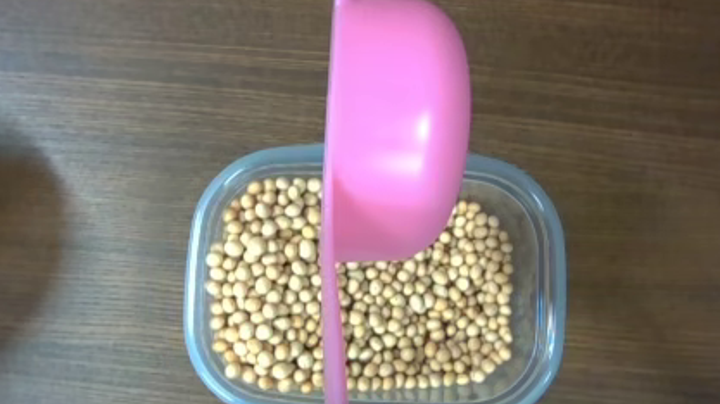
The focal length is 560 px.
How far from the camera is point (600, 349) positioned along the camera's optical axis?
29.9cm

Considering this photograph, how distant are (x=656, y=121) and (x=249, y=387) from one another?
0.263 metres

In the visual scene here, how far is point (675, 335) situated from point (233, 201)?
244 mm

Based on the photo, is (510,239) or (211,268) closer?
(211,268)

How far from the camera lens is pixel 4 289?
0.991 feet

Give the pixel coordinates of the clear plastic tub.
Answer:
[204,363]

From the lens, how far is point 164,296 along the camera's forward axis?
30.2 centimetres

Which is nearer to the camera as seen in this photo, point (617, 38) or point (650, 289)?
point (650, 289)

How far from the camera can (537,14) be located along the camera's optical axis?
13.05 inches

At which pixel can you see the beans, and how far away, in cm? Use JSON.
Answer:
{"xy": [391, 318], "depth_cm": 25.8}

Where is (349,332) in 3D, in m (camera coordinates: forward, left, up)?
(0.248, 0.005, -0.059)

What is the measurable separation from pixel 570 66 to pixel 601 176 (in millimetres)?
66

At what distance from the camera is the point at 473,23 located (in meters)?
0.330

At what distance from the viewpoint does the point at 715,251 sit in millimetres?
308

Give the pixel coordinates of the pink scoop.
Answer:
(399, 102)

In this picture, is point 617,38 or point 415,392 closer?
point 415,392

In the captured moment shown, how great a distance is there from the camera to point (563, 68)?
0.326m

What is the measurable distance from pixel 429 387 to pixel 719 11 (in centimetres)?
27.5

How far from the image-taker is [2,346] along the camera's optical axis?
297 millimetres

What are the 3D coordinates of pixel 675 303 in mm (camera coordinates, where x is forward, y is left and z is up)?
(303, -172, -55)
